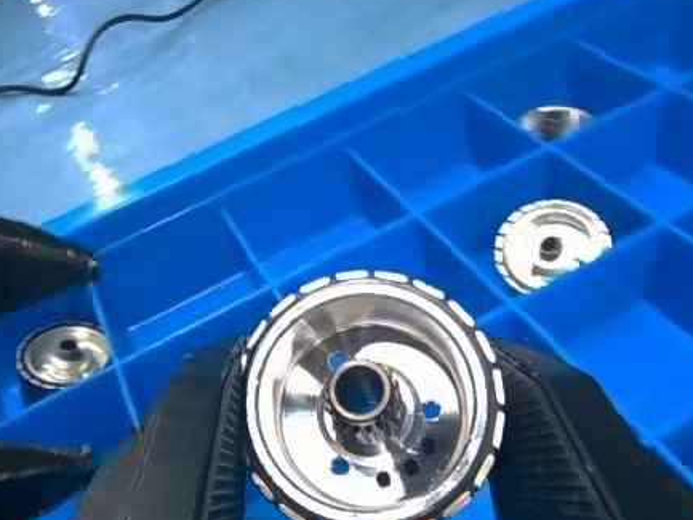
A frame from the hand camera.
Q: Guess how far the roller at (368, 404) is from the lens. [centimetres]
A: 9
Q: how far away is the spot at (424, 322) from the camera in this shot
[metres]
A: 0.09
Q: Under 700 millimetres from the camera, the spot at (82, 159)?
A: Yep.
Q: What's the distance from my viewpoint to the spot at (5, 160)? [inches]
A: 14
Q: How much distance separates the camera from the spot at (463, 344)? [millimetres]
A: 89
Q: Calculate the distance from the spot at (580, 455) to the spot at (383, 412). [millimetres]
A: 26
